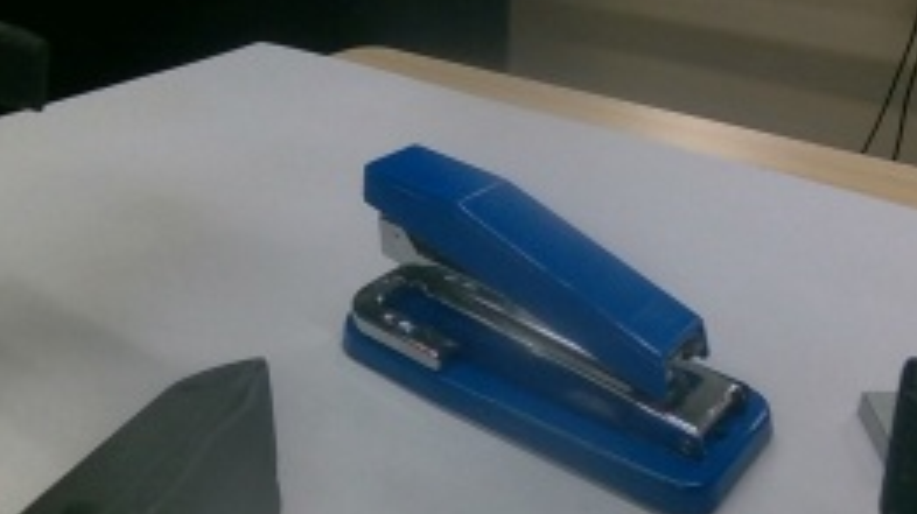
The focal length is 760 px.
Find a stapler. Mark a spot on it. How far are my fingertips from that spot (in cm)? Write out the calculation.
Where the fingertips would meet: at (569, 392), depth: about 11.2 cm
Stapler: at (512, 323), depth: about 21.9 cm
Forward = object depth - fingertip depth = 21.9 - 11.2 = 10.7 cm
Right of the fingertips: about -0.8 cm
Down from the fingertips: about -1.4 cm
Total distance = sqrt(forward^2 + right^2 + down^2) = sqrt(10.7^2 + (-0.8)^2 + (-1.4)^2) = 10.8 cm
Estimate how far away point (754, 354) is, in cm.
24.4
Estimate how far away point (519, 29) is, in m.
1.582
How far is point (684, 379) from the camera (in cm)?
20.0
